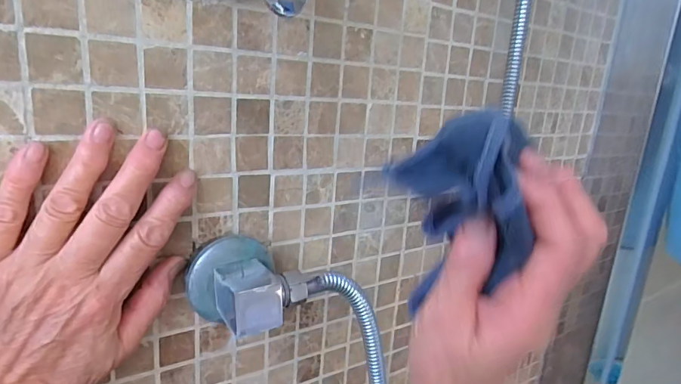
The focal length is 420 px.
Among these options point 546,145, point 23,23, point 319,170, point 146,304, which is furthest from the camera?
point 546,145

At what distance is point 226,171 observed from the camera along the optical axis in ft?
0.958

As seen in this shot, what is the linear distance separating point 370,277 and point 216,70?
0.744 ft

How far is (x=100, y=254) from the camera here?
0.771ft

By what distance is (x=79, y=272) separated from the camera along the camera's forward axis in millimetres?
229

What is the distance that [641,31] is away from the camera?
1.644ft

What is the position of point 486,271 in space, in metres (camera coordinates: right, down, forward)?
(0.077, 0.042, 0.223)

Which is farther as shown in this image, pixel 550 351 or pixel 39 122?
pixel 550 351

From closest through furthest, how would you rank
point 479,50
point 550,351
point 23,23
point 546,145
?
point 23,23 → point 479,50 → point 546,145 → point 550,351

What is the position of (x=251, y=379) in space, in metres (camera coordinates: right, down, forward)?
(-0.073, 0.155, 0.349)

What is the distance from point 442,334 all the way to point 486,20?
11.50 inches

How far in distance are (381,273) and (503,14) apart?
0.861 feet

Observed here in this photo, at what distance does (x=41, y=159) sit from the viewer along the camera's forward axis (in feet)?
0.747

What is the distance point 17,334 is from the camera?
0.718 feet

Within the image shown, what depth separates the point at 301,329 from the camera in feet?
1.198

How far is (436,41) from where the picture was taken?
0.363m

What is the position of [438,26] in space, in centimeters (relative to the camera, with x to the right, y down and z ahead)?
(8.3, -14.0, 36.0)

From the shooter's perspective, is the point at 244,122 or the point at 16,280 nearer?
the point at 16,280

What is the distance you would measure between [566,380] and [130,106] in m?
0.717

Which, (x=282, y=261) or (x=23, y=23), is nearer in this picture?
(x=23, y=23)

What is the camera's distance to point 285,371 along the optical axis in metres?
0.367

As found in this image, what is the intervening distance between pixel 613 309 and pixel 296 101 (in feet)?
1.700

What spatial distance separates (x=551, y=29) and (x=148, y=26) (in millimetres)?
383
